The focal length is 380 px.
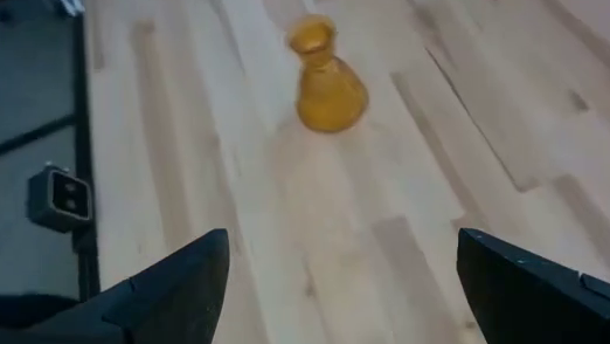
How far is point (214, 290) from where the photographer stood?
0.304 feet

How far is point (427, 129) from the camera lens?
1.092 feet

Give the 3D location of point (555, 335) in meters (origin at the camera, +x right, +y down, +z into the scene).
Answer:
(0.047, 0.031, 0.069)

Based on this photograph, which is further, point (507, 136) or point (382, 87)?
point (382, 87)

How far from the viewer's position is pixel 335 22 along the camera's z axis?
413 mm

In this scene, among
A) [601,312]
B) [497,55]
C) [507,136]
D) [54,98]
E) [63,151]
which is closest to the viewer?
[601,312]

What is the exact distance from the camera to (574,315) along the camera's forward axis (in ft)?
0.212

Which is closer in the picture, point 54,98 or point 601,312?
point 601,312

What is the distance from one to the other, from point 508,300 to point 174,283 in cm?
7.1

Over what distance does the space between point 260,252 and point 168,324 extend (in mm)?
255

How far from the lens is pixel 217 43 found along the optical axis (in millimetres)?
444

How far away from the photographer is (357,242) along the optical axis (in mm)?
305

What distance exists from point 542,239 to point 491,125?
0.333 ft

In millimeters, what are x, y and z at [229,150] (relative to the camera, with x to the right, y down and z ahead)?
(-73, -21, 375)

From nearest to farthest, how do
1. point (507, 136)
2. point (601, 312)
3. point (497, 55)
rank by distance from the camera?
point (601, 312), point (507, 136), point (497, 55)

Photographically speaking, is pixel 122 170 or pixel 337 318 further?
pixel 122 170

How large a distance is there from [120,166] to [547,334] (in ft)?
1.334

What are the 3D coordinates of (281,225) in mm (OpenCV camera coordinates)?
(-20, 46, 328)

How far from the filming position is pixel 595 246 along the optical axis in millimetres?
261

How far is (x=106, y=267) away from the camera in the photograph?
1.153ft

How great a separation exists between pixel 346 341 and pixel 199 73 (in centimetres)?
31.7

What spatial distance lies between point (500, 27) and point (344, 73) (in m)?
0.162

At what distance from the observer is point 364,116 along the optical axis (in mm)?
354
